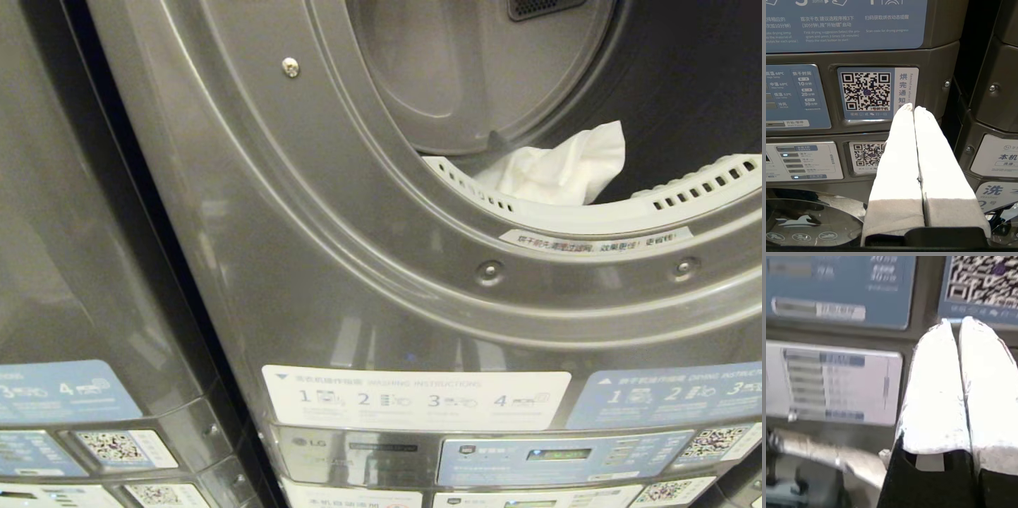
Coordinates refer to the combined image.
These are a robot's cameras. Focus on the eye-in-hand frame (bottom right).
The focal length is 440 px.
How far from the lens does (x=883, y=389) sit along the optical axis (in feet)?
1.254

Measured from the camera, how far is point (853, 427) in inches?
17.15

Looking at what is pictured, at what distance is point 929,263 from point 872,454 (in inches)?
10.76

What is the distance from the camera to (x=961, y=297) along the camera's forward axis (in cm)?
29.4

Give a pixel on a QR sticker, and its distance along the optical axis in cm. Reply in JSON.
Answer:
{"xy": [1000, 268], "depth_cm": 27.3}

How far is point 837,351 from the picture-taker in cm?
34.1

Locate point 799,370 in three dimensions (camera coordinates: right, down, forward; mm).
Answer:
(-74, -10, 366)

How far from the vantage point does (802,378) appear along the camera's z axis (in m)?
0.375

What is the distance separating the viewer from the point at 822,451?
0.510 m

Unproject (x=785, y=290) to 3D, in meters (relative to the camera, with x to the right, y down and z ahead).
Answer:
(-0.071, -0.061, 0.294)

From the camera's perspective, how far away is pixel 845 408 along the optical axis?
0.408 metres

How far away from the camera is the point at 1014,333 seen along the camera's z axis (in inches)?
12.63
